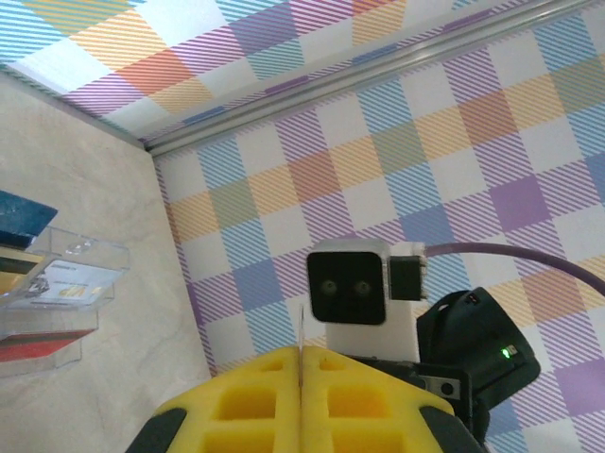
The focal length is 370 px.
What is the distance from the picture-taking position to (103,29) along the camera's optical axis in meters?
0.441

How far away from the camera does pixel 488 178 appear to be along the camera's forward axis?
70.6cm

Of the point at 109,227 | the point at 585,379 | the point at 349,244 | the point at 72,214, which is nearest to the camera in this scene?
the point at 349,244

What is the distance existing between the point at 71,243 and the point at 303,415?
31.1 cm

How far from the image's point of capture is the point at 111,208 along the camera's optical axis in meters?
0.548

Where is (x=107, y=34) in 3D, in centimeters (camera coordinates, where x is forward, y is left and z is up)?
(45.0, 23.2, 23.7)

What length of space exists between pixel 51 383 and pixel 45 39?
0.381 m

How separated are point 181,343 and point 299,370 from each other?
0.604 metres

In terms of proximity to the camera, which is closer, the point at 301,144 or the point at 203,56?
the point at 203,56

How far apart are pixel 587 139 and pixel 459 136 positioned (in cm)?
22.7

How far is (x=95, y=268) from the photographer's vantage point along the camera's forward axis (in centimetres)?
33.4

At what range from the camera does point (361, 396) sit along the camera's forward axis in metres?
0.071

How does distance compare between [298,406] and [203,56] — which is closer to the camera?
[298,406]

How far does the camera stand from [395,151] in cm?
73.8

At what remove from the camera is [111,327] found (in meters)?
0.467

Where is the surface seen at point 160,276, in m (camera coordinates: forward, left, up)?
(0.626, 0.231, -0.083)

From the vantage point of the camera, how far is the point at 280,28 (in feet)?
1.810

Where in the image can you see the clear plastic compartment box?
(90,249)
